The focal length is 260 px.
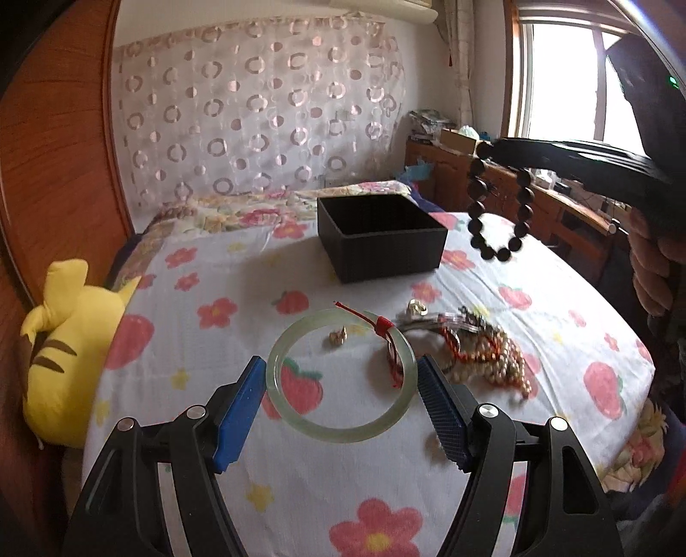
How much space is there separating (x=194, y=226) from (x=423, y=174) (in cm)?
161.6

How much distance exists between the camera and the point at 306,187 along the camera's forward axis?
6.713ft

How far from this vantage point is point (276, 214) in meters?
1.110

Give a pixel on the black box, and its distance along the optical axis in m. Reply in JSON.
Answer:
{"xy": [382, 238], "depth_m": 0.259}

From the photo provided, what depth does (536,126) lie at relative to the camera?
1.282m

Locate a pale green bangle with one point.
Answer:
(341, 375)

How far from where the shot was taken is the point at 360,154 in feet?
6.495

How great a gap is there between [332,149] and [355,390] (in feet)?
6.924

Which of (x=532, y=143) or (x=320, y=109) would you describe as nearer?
(x=532, y=143)

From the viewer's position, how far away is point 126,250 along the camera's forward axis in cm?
81.3

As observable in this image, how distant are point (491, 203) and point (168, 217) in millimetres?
1815

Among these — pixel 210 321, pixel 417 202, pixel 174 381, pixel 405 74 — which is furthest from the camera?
pixel 405 74

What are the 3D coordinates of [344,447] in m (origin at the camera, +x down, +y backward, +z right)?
(0.102, -0.150, 0.001)

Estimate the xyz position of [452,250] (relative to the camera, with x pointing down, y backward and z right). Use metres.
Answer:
(-0.060, -0.356, 0.159)

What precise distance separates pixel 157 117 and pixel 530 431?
2.266m

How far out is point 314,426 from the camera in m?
0.104

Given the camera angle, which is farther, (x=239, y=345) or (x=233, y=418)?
(x=239, y=345)

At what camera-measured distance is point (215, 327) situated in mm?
229

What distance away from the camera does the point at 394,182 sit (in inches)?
56.36
